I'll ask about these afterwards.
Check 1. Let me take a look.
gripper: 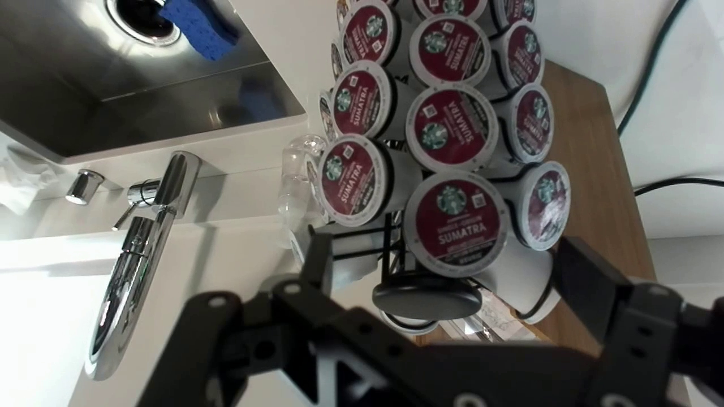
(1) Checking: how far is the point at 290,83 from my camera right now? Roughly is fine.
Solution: 57 centimetres.
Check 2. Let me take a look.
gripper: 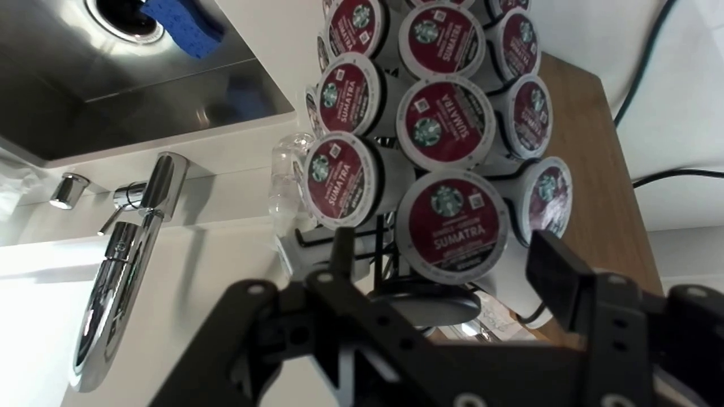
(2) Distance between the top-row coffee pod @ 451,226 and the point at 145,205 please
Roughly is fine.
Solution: 65 centimetres.
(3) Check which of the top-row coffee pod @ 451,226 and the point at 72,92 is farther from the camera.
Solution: The point at 72,92.
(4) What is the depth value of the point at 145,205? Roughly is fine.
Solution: 69 centimetres.
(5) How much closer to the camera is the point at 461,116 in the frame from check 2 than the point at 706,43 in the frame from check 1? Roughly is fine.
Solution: 26 centimetres.
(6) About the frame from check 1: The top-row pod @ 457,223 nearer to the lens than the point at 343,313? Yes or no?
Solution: No.
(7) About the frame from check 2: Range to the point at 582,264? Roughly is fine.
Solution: 13 centimetres.
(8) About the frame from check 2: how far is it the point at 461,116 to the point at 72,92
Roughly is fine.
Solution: 96 centimetres.
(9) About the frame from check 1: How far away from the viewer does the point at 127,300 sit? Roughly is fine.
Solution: 47 centimetres.
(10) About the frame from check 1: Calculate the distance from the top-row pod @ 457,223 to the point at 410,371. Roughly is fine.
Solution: 12 centimetres.
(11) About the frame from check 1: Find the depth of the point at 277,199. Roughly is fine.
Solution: 66 centimetres.
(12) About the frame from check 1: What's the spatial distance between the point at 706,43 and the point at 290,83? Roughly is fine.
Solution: 49 centimetres.
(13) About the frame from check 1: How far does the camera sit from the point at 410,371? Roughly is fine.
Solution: 8 centimetres.
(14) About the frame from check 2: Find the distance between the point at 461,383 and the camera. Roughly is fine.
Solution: 7 centimetres.
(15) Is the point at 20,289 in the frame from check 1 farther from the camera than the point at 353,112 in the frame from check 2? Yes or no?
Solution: Yes.
